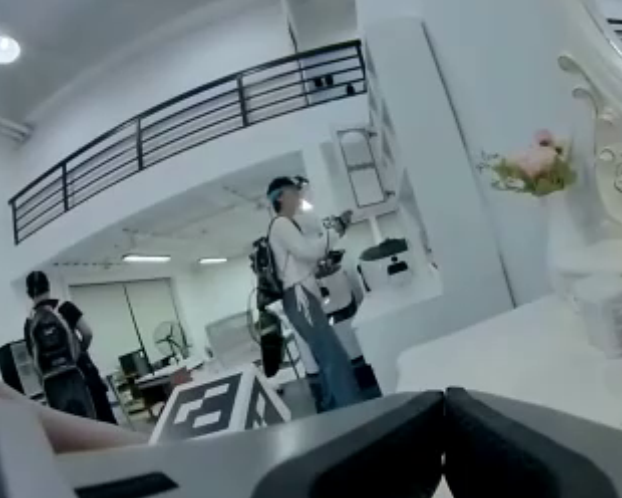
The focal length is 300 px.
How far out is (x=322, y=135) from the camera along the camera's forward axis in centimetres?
329.0

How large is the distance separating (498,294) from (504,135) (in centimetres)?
58.2

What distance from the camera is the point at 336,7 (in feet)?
12.27

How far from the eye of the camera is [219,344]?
2851 millimetres

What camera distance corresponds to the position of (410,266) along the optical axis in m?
2.28

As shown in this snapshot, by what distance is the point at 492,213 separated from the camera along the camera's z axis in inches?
35.30

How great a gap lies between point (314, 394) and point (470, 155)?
7.309 feet

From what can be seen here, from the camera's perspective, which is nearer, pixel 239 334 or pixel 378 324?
pixel 378 324

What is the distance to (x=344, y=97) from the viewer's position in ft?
10.74

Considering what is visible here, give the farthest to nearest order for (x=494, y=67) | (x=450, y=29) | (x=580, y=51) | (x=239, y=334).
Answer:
1. (x=239, y=334)
2. (x=450, y=29)
3. (x=494, y=67)
4. (x=580, y=51)

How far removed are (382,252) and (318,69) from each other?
253.2 centimetres

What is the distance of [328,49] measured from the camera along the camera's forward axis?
3486 mm

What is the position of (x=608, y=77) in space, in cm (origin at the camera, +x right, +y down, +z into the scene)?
(36.0, -23.7, 22.8)

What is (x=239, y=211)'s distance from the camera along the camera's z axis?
4650 mm

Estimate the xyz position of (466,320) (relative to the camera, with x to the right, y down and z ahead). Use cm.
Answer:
(53.2, 26.5, 96.4)

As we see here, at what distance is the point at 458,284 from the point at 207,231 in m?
4.39

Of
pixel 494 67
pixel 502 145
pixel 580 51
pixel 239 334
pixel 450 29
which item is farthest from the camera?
pixel 239 334

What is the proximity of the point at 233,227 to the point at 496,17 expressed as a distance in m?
4.53

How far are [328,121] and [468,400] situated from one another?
351.4 cm

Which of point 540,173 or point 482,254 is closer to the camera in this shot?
point 540,173

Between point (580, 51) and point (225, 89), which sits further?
point (225, 89)

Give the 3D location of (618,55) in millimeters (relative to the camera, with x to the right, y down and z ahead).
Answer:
(368, -268, 210)

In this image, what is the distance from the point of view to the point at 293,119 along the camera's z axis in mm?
3398
